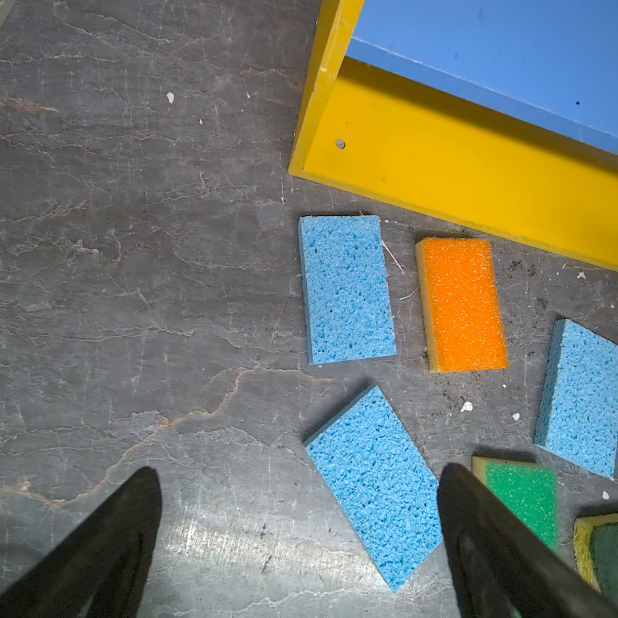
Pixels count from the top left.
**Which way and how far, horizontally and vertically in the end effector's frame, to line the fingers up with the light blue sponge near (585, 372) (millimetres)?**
right: 279 mm, down: 125 mm

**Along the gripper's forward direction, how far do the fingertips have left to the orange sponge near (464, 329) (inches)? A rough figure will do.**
8 in

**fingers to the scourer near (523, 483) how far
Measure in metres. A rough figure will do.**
0.29 m

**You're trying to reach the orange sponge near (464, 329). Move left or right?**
right

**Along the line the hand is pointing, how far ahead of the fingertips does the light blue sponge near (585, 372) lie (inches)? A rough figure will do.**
8 in

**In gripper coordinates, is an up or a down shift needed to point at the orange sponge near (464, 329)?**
down

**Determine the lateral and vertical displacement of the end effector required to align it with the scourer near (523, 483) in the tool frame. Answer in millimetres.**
right: 191 mm, down: 177 mm

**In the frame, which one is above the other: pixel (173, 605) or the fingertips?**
the fingertips

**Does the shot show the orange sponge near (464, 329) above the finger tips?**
yes

